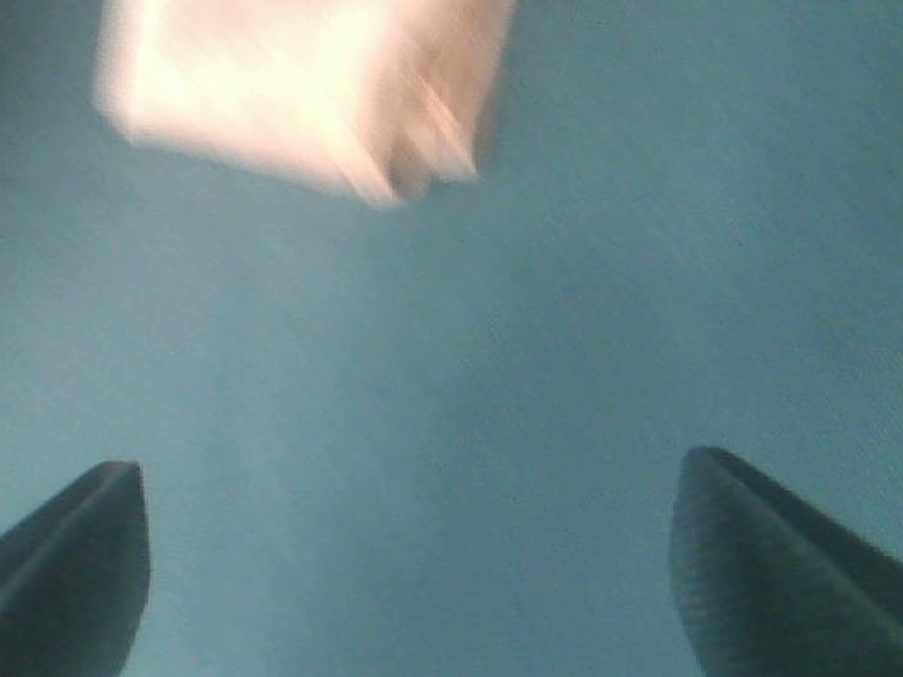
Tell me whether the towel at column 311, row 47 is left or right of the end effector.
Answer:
Left.
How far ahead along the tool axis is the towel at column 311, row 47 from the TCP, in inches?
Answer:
Approx. 12 inches.
